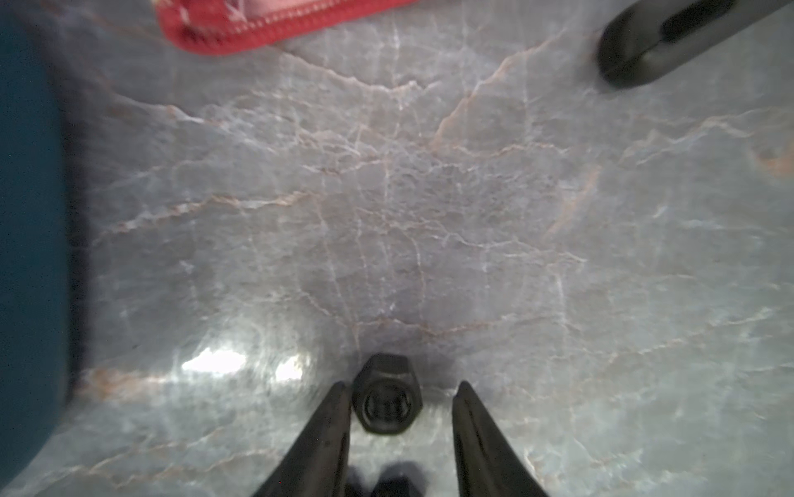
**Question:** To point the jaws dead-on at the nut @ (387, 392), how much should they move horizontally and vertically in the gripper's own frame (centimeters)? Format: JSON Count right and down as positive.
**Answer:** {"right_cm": -0.4, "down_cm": -1.0}

